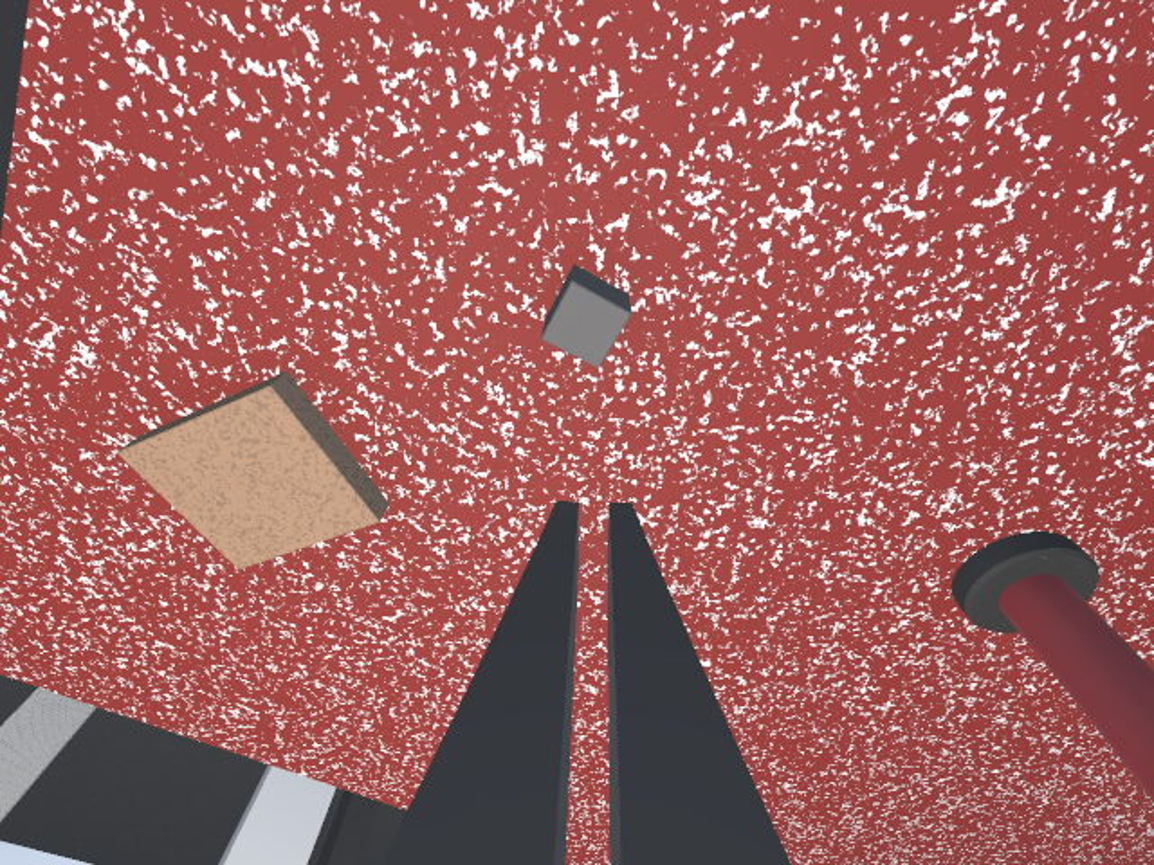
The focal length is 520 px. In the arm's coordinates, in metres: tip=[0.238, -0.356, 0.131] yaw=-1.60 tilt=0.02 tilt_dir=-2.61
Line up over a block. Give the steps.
Block: at (586, 316)
Where the gripper would land: (593, 265)
Error right in the image ≈ -0.004 m
Error up in the image ≈ -0.017 m
Image right, in the arm's axes = (cos(yaw), sin(yaw)) = (cos(-1.60), sin(-1.60)) = (-0.029, -1.000)
Image up, in the arm's axes = (-sin(yaw), cos(yaw)) = (1.000, -0.029)
Move = error right × image right + error up × image up = -0.004 × (-0.029, -1.000) + (-0.017) × (1.000, -0.029) = (-0.017, 0.004) m
New position = tip + move = (0.238, -0.356) + (-0.017, 0.004) = (0.221, -0.352) m
Distance to move = √((-0.017)² + 0.004²) = 0.017 m
Lined up before the move (within 0.02 m)? 0.017 < 0.02, so yes
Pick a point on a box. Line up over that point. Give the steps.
Box: at (258, 473)
Where the gripper would land: (593, 265)
Error right in the image ≈ -0.217 m
Error up in the image ≈ -0.130 m
Image right, in the arm's axes = (cos(yaw), sin(yaw)) = (cos(-1.60), sin(-1.60)) = (-0.029, -1.000)
Image up, in the arm's axes = (-sin(yaw), cos(yaw)) = (1.000, -0.029)
Move = error right × image right + error up × image up = -0.217 × (-0.029, -1.000) + (-0.130) × (1.000, -0.029) = (-0.124, 0.221) m
New position = tip + move = (0.238, -0.356) + (-0.124, 0.221) = (0.114, -0.135) m
Distance to move = √((-0.124)² + 0.221²) = 0.253 m
Lined up before the move (within 0.02 m)? 0.253 ≥ 0.02, so no
